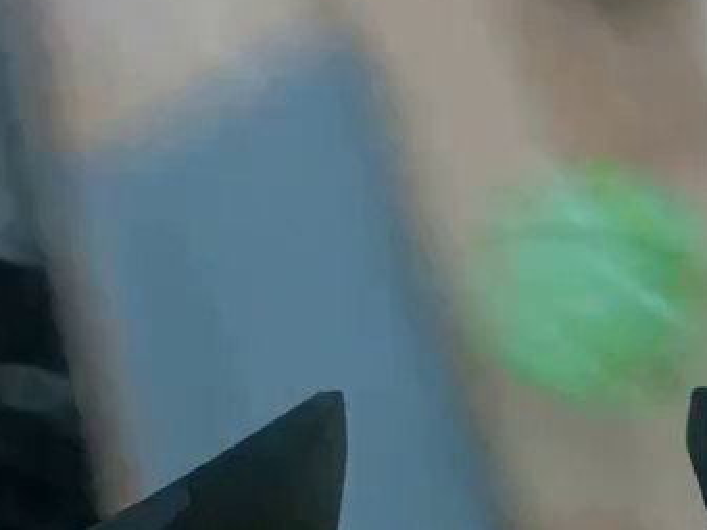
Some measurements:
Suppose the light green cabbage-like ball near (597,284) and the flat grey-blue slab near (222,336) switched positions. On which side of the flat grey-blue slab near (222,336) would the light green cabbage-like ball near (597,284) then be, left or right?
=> left
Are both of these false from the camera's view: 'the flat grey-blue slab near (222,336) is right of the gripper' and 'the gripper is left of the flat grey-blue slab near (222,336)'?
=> yes
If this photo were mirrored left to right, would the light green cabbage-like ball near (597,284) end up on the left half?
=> yes
